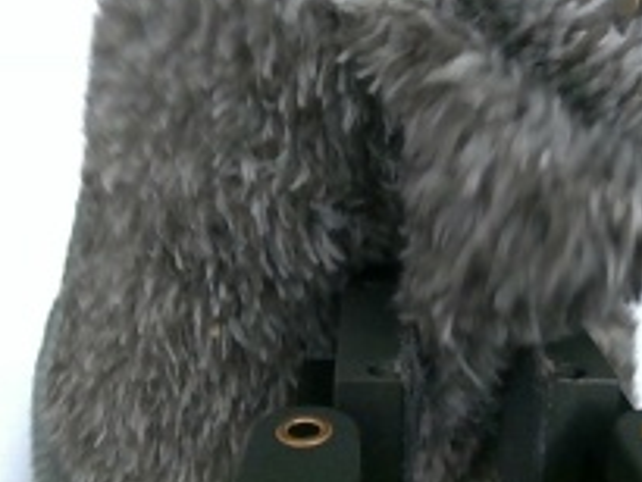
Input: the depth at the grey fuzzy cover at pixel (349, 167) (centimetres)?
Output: 9.2 centimetres
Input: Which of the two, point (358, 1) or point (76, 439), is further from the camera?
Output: point (76, 439)
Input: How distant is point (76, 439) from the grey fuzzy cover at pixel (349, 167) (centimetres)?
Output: 7.8 centimetres
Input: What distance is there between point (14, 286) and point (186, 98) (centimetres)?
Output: 17.9 centimetres
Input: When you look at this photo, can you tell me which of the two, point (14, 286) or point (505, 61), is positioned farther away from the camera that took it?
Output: point (14, 286)
